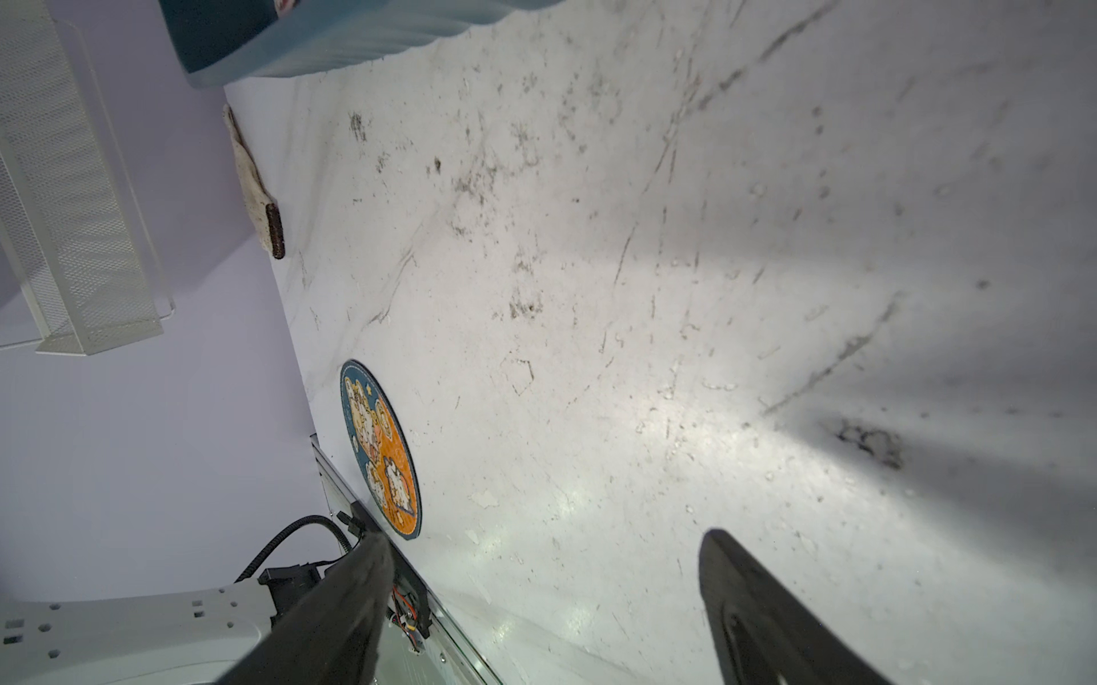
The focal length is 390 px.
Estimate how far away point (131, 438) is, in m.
0.54
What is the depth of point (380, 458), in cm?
39.6
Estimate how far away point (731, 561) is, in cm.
8.1
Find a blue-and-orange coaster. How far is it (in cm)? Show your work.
Position in the image: (379, 443)
Edge pixels: (346, 362), (415, 537)
Size in the image = √((415 - 346)² + (537 - 362)²) = 188 px
Actual size ≈ 17.8 cm
Distance = focal length × actual size / size in the image = 390 × 17.8 / 188 = 36.9 cm
